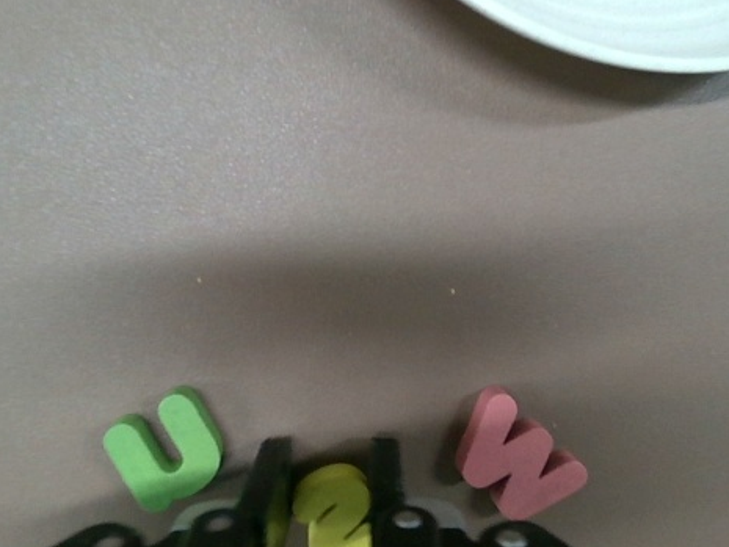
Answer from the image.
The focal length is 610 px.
- camera depth of point [132, 503]: 15.6 centimetres
- point [210, 135] observed depth: 14.9 centimetres
- camera-to-point [315, 455] distance: 16.1 centimetres
